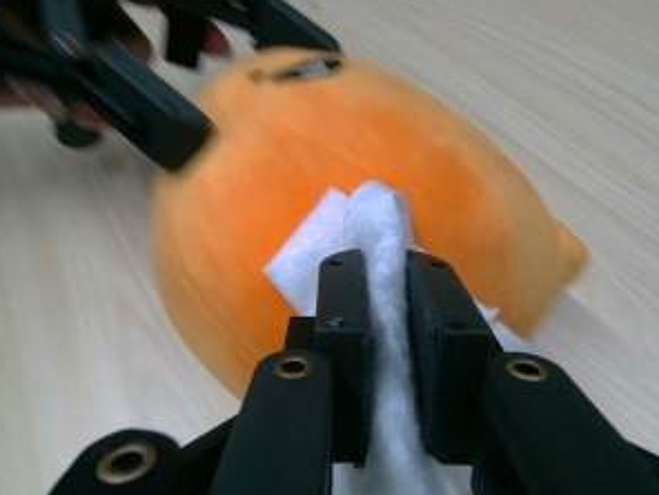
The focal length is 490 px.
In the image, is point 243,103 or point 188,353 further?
point 188,353

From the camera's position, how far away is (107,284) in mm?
232

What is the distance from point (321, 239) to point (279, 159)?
0.035 metres

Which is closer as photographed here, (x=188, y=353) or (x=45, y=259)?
(x=188, y=353)

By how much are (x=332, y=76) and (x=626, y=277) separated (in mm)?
151

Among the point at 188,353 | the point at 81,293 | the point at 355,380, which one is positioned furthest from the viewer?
the point at 81,293

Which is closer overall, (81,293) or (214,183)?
(214,183)

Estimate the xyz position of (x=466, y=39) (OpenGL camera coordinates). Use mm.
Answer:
(96, 146, -338)

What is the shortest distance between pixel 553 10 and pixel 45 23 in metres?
0.338

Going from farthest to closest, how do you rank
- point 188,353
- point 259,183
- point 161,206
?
1. point 188,353
2. point 161,206
3. point 259,183

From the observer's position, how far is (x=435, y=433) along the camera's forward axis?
74mm

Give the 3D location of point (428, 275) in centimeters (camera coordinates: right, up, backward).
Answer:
(1.8, -0.5, -9.0)

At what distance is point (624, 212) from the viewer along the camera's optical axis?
22.8 cm

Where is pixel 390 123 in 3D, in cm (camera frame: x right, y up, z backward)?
(1.7, 3.4, -13.2)

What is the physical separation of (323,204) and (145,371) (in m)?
0.125

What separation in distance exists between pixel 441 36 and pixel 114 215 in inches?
9.81

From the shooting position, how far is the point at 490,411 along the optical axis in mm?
62

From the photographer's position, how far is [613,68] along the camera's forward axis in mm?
300

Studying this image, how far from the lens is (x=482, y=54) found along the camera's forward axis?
32.3 cm

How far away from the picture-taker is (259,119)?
0.149m

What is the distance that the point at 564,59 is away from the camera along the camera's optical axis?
1.020 ft

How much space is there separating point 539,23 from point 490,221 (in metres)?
0.287

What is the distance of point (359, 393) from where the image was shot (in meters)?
0.074
